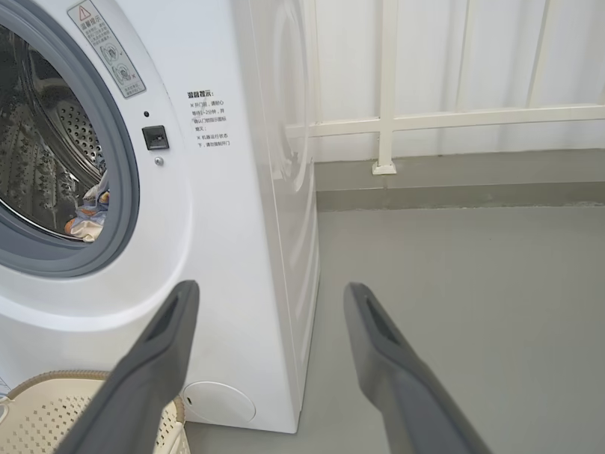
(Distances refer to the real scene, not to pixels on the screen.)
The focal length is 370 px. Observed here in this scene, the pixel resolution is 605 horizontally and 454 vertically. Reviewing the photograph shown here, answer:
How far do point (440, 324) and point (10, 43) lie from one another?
0.869 metres

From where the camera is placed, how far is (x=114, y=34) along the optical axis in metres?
0.280

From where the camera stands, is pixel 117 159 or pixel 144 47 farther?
pixel 117 159

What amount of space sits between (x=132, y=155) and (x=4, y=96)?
412mm

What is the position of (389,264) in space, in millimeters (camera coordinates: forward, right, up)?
(901, 204, -88)

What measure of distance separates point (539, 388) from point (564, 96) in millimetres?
854

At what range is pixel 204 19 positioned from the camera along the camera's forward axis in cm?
25.8

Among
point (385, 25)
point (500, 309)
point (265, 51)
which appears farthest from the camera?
point (385, 25)

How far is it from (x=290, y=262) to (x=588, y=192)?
3.275 ft

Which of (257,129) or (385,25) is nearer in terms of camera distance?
(257,129)

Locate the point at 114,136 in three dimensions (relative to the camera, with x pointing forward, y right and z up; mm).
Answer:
(325, -173, 84)

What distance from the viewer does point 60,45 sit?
0.939 ft

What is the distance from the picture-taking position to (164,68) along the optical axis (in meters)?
0.277

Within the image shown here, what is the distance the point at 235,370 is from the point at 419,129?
86.1cm

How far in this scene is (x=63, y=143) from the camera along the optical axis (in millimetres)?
639

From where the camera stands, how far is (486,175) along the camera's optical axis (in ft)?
3.644

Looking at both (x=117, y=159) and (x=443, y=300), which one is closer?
(x=117, y=159)

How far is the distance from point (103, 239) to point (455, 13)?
1.002 m

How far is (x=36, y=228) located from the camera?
47.3 centimetres

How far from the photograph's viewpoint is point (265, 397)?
0.473 metres

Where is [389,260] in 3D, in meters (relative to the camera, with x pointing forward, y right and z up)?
(0.912, 0.207, -0.081)

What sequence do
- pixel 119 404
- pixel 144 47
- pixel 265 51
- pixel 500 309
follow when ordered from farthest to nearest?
1. pixel 500 309
2. pixel 265 51
3. pixel 144 47
4. pixel 119 404

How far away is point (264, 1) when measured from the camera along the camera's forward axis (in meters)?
0.335
